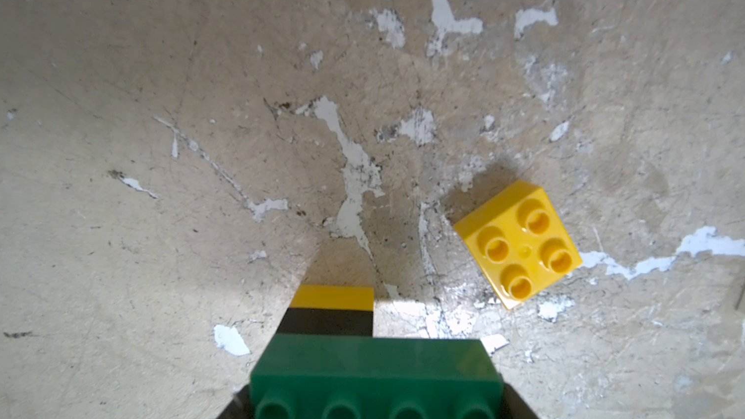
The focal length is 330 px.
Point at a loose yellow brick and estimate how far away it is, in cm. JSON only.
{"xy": [518, 244], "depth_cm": 11.8}
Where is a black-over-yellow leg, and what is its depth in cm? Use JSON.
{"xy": [333, 308], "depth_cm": 12.2}
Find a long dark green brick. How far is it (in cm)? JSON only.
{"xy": [374, 417], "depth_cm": 8.1}
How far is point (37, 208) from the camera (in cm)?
13.5
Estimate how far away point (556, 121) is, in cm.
12.8
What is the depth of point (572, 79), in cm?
12.5
